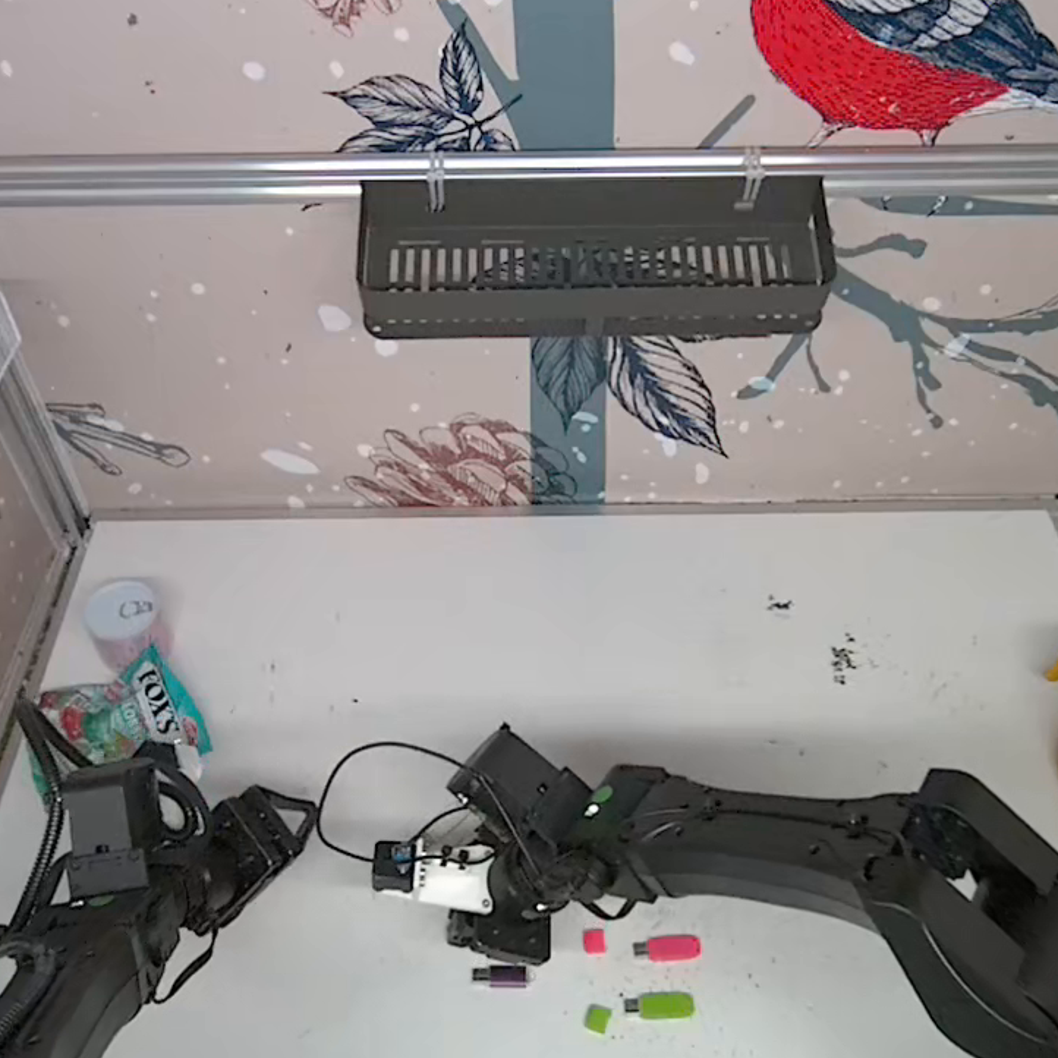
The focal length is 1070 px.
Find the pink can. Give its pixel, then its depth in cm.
(126, 620), 107.5 cm
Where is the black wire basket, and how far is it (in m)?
(553, 255), 1.081 m
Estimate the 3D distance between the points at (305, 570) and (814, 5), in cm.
74.4
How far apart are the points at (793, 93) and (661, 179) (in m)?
0.142
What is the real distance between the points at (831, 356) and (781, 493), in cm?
18.2
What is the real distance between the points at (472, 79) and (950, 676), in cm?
72.8
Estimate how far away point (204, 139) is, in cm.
94.7
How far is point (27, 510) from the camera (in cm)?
120.8
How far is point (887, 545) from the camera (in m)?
1.246
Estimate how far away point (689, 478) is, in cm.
125.3
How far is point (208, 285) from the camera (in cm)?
105.9
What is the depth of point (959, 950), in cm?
50.2
